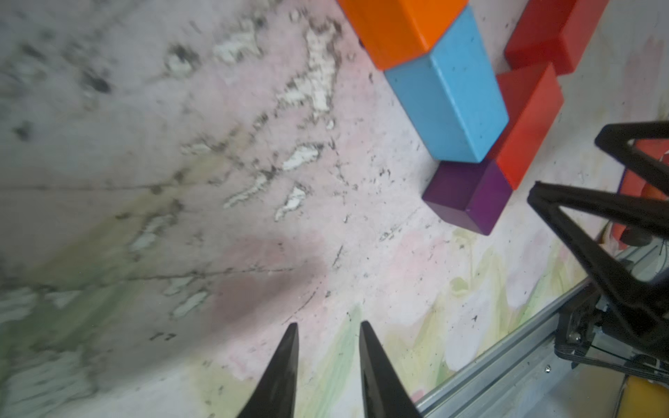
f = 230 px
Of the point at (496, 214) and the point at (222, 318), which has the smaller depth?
The point at (222, 318).

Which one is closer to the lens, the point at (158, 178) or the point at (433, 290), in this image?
The point at (158, 178).

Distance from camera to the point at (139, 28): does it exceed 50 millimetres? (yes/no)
Yes.

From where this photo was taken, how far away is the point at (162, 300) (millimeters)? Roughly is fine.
Approximately 91 millimetres.

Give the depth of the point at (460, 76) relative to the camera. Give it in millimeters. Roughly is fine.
Approximately 102 millimetres.

